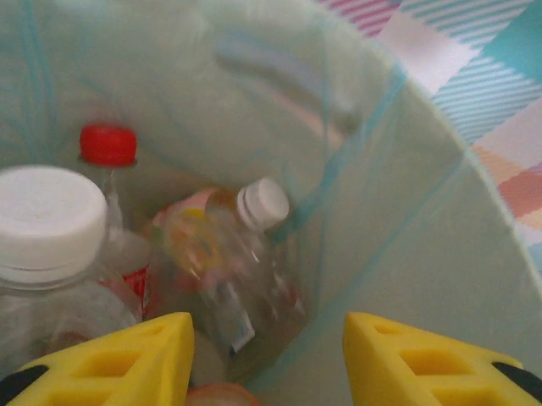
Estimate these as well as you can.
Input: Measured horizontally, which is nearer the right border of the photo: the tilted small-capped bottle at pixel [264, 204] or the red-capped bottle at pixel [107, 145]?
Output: the tilted small-capped bottle
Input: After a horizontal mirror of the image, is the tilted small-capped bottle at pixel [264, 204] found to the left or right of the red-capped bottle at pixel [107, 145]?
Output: left
